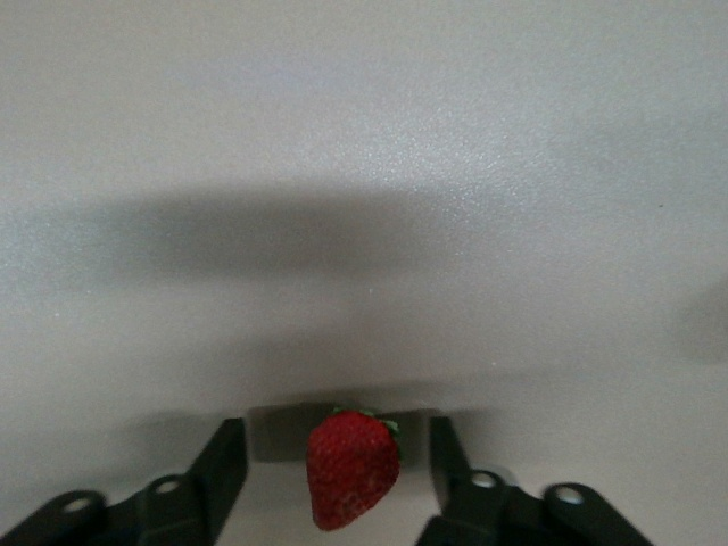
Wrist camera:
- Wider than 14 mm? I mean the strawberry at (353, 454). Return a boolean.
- True
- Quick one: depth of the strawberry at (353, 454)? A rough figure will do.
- 134 mm.
